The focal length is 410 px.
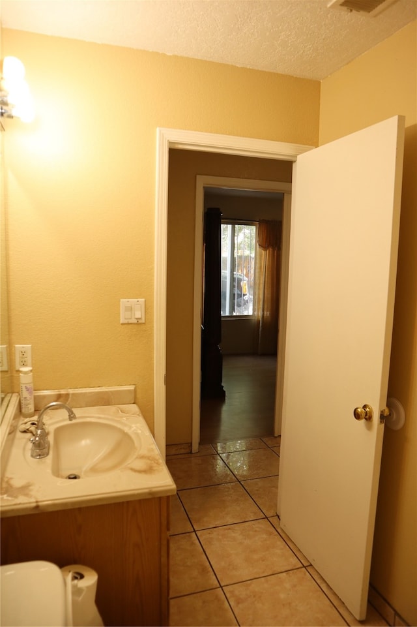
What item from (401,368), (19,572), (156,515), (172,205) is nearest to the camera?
(19,572)

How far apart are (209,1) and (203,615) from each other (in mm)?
2465

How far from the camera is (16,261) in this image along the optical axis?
184 centimetres

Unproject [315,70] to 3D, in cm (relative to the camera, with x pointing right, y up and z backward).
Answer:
(54, 123, -206)

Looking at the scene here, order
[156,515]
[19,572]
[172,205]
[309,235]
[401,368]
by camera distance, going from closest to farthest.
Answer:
[19,572] < [156,515] < [401,368] < [309,235] < [172,205]

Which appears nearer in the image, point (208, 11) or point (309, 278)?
point (208, 11)

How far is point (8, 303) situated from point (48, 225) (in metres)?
0.39

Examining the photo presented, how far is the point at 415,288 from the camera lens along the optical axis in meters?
1.65

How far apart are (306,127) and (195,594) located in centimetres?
238

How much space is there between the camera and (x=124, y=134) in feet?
6.28

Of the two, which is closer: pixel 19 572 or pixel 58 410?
pixel 19 572

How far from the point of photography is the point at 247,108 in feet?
6.81

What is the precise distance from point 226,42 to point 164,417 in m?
1.79

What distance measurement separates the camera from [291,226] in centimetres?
221

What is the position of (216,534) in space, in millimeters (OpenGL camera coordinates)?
(46, -1240, -2295)

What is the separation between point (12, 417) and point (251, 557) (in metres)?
1.40

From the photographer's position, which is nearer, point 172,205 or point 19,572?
point 19,572

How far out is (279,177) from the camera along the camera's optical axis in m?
3.32

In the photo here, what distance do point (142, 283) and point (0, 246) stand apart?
2.11 ft

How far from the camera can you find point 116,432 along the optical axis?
71.2 inches

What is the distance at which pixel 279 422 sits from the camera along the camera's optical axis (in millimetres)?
3588

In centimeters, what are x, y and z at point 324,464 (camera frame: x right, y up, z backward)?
(55, -72, -194)

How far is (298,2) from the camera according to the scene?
1.52 meters
